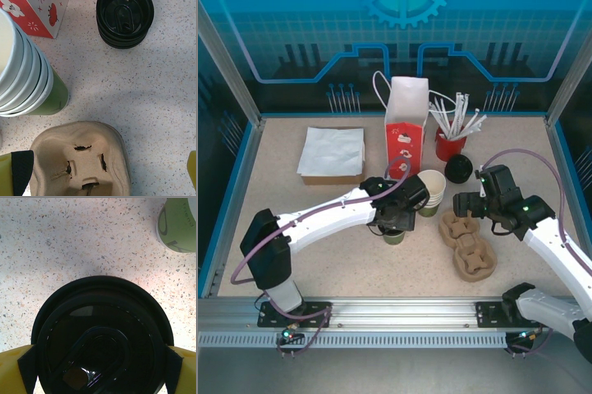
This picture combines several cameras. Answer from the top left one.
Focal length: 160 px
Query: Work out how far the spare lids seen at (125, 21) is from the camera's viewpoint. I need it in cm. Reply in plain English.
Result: Along the camera's viewing axis, the spare lids seen at (125, 21) are 25.2 cm out.
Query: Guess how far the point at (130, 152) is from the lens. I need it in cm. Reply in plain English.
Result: The distance between the lens and the point at (130, 152) is 25.3 cm.
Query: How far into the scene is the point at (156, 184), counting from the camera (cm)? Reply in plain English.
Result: The image puts the point at (156, 184) at a depth of 23.7 cm.
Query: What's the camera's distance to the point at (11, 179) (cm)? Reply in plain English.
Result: By my estimate, the point at (11, 179) is 7.8 cm from the camera.
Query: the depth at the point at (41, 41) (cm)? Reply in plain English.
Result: In camera coordinates, the point at (41, 41) has a depth of 32.1 cm.
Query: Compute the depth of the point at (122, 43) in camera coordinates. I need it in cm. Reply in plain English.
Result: From where the picture was taken, the point at (122, 43) is about 26.2 cm away.
